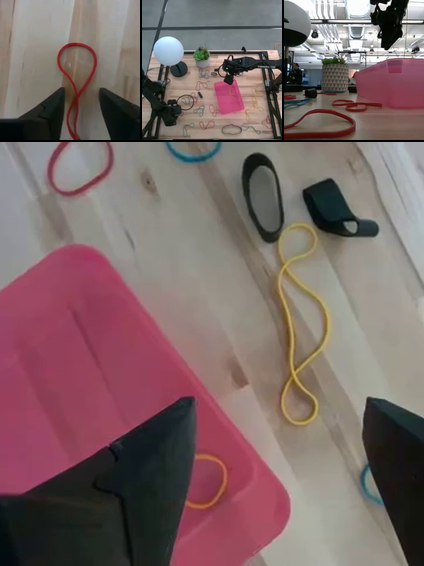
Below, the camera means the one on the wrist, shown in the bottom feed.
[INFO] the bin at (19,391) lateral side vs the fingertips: Left
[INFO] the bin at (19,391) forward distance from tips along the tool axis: 0.13 m
